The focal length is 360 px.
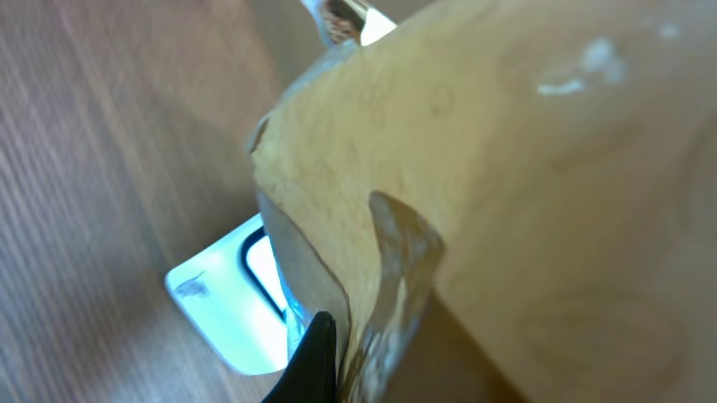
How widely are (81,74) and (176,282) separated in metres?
0.15

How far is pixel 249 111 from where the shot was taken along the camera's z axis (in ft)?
1.05

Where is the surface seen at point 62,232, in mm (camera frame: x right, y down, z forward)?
(-173, 19, 212)

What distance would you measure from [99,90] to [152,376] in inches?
7.57

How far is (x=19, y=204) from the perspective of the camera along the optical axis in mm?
203

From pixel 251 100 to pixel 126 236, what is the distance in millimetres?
156

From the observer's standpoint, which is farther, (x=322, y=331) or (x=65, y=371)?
(x=65, y=371)

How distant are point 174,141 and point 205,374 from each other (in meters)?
0.17

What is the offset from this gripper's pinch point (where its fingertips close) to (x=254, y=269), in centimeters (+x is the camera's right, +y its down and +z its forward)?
(-5.8, 0.6, 11.7)

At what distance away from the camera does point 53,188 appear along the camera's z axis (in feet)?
0.70

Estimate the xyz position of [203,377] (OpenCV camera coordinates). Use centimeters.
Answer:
(-10.0, 11.7, 23.7)

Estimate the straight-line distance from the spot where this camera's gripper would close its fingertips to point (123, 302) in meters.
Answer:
0.19

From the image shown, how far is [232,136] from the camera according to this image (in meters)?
0.30

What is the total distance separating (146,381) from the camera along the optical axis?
21.7 centimetres

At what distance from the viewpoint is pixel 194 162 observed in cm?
27.4

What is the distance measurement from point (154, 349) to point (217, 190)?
0.12m

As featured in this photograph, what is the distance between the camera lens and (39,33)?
23.4cm

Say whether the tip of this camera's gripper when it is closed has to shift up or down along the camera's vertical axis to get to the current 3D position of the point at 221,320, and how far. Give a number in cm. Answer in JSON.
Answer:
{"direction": "down", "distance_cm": 4.0}

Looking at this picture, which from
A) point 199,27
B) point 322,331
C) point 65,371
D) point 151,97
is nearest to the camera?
point 322,331

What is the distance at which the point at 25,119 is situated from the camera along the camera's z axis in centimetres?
21.6

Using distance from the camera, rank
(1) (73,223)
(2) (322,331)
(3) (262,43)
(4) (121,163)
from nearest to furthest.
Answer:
(2) (322,331) → (1) (73,223) → (4) (121,163) → (3) (262,43)

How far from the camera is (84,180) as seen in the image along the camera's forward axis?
22.6 centimetres

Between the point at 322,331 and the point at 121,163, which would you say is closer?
the point at 322,331

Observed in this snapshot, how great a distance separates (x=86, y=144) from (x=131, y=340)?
0.13m

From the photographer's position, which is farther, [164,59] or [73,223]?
[164,59]

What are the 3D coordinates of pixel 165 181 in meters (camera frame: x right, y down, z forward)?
(-0.135, -0.013, 0.257)
